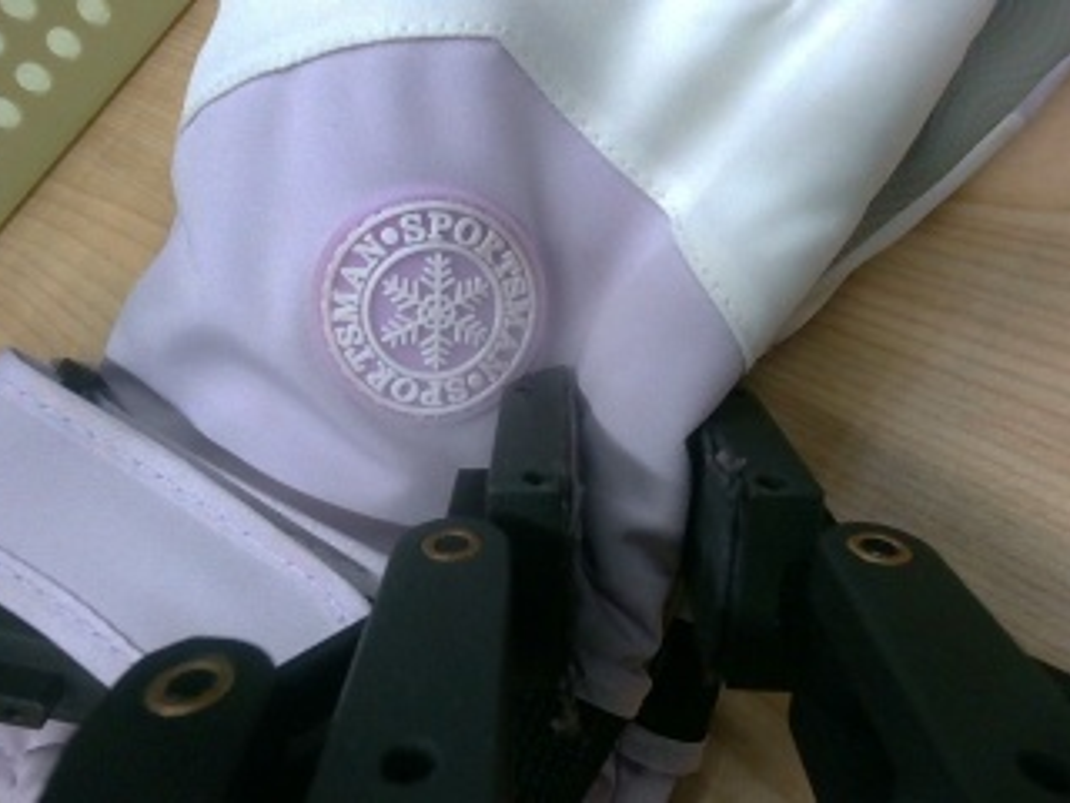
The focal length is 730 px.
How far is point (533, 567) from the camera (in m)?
0.077
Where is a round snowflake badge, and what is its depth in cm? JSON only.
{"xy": [426, 309], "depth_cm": 9.1}
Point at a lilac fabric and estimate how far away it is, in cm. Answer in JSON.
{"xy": [630, 560], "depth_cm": 9.3}
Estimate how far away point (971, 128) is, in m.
0.116
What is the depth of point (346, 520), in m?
0.095
